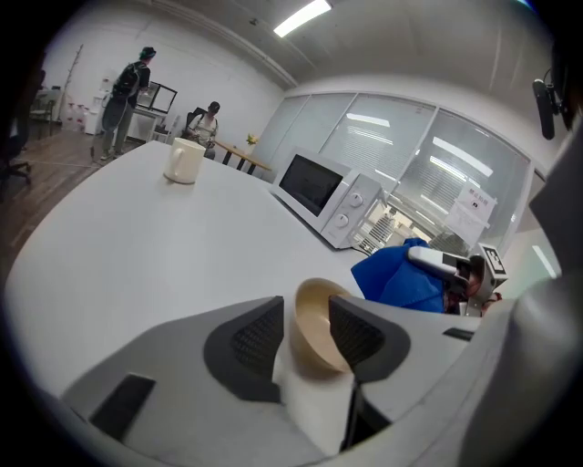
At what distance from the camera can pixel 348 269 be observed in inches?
15.20

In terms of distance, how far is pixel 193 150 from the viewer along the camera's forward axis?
23.1 cm

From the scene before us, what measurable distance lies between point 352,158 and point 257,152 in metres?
2.258

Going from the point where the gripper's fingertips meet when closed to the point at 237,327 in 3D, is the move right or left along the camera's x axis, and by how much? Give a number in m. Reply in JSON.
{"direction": "left", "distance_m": 0.040}

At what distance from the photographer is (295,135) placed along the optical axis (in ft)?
6.771

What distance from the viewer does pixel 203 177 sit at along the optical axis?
1.133ft

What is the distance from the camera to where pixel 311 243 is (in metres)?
0.409

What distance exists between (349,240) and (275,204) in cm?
30.4

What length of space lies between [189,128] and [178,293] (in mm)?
3080

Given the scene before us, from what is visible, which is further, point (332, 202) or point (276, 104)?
point (276, 104)

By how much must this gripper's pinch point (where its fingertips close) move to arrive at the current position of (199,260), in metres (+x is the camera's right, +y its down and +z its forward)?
(-0.130, -0.016, 0.035)

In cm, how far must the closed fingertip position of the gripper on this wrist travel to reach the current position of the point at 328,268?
23.6

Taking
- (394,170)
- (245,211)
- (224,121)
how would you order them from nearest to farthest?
(245,211), (394,170), (224,121)

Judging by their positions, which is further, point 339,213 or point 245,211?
point 339,213

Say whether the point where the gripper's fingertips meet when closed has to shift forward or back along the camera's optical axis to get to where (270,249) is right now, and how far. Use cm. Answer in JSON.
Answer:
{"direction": "forward", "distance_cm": 15.0}

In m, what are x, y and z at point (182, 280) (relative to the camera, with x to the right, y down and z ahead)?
(-0.120, 0.052, 0.112)

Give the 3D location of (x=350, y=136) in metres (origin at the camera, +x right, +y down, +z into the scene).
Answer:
(0.631, -1.149, 1.439)

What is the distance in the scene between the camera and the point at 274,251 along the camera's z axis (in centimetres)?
26.5

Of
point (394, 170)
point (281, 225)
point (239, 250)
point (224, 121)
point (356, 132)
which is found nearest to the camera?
point (239, 250)

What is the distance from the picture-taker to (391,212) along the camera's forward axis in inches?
44.33

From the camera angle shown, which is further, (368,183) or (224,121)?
(224,121)

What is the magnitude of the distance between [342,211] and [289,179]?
0.278m

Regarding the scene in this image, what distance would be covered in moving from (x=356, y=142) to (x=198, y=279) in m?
1.830

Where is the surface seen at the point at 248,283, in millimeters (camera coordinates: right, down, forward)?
(-65, 69, 165)

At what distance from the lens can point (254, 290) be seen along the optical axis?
6.33 inches

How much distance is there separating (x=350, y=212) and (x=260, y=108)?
369.4 cm

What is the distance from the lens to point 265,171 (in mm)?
2410
